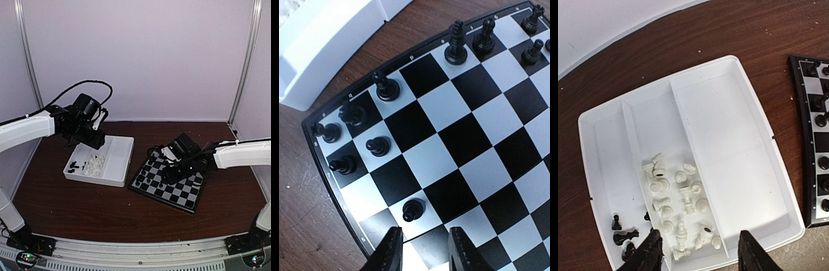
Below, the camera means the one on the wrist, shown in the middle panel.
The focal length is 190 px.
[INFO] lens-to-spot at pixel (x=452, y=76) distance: 0.150 meters
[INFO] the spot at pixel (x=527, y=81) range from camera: 0.140 meters
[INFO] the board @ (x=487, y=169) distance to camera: 0.136 meters
